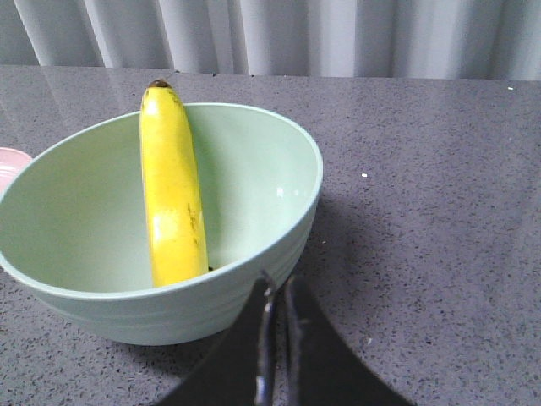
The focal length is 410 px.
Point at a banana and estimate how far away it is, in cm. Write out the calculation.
Pixel: (175, 224)
Opposite edges: (144, 184), (198, 178)
Size in pixels = √((198 − 144)² + (184 − 178)²) = 54 px
Physical size ≈ 3.8 cm
Distance from the camera = focal length × physical size / size in pixels = 410 × 3.8 / 54 = 28.9 cm
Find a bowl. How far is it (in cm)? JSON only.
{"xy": [73, 244], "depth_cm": 28.1}
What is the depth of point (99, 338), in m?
0.273
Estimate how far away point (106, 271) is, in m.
0.291
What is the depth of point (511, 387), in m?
0.229
